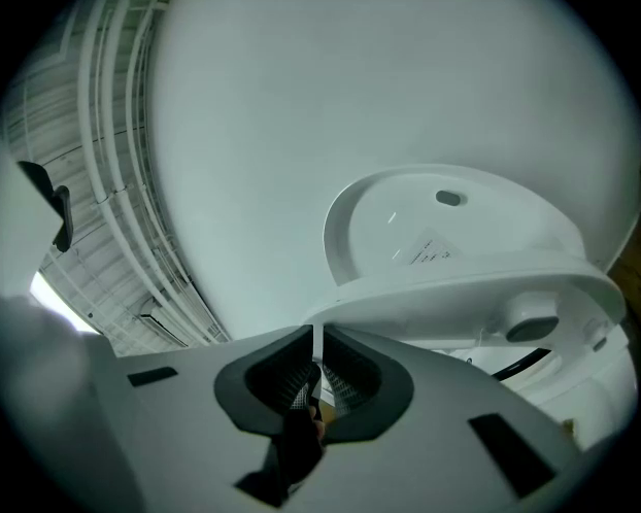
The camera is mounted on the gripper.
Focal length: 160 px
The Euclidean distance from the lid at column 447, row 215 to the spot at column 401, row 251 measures 10.5 centimetres.
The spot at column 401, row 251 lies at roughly 27.8 centimetres from the camera.
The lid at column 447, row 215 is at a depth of 19.9 centimetres.
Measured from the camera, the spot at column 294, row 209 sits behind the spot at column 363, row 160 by 14.4 centimetres.
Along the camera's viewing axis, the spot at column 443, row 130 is 16.1 centimetres out.
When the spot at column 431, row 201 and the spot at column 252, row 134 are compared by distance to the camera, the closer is the spot at column 431, row 201.
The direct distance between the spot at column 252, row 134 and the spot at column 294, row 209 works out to 24.5 centimetres.
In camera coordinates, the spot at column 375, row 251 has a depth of 31.6 centimetres.
